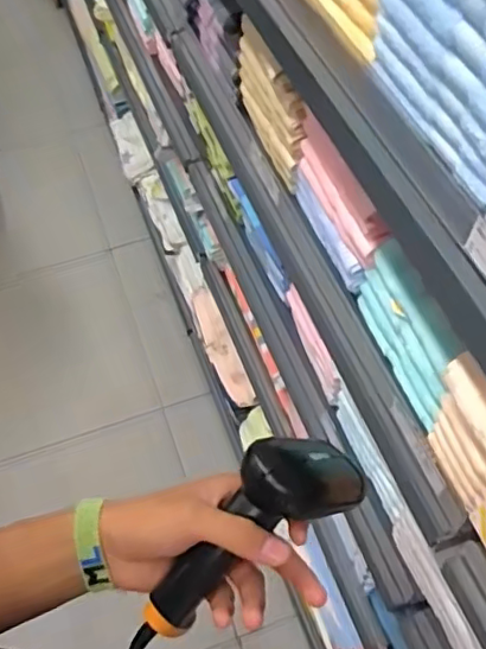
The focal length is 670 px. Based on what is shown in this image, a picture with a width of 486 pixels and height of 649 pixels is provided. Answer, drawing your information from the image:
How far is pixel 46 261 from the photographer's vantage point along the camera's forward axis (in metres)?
2.118

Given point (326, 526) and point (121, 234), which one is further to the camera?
point (121, 234)

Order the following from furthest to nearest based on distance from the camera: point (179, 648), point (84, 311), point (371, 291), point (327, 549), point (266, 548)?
point (84, 311)
point (179, 648)
point (327, 549)
point (371, 291)
point (266, 548)

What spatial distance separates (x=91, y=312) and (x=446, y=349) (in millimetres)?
1618

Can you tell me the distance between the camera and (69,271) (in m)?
2.055

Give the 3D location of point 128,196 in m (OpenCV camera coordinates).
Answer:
(-0.359, -0.401, 2.118)

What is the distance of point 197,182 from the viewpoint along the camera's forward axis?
1313mm

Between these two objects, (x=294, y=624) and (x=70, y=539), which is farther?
(x=294, y=624)

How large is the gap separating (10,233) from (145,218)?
479 mm

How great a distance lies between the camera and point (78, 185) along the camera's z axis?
2.222 m

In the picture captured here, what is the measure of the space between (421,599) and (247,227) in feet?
2.090

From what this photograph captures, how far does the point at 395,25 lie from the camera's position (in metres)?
0.506

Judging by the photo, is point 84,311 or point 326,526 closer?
point 326,526

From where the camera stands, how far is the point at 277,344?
1.157 meters

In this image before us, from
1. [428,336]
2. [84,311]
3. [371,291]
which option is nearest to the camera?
[428,336]

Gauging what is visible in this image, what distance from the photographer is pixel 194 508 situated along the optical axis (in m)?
0.425

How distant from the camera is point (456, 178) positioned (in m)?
0.493

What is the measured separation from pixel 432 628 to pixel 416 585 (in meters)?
0.051

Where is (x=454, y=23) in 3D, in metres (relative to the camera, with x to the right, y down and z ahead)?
(0.137, -0.195, 0.440)

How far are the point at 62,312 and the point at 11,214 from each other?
15.83 inches

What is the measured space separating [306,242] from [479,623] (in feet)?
1.494

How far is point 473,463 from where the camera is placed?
0.574 metres

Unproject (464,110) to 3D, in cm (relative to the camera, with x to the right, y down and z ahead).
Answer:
(14.8, -14.3, 45.4)
